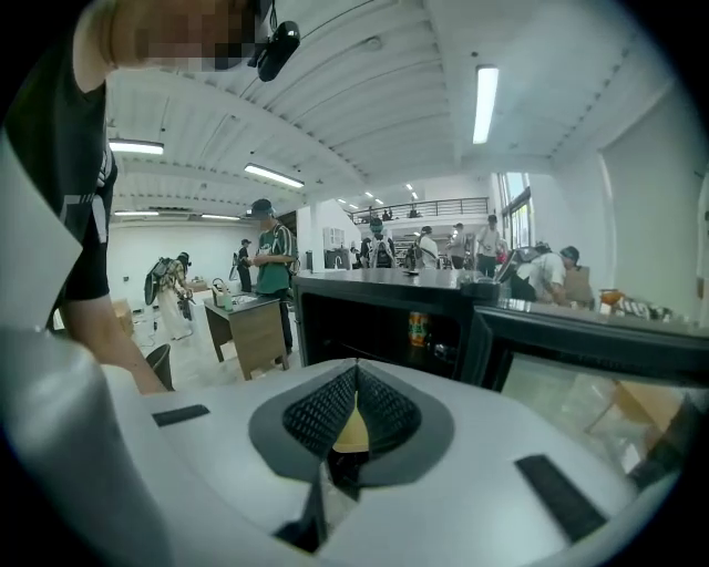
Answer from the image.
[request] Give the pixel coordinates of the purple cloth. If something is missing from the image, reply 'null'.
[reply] null
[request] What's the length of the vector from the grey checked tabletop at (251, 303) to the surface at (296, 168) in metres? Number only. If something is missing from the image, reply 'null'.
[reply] null
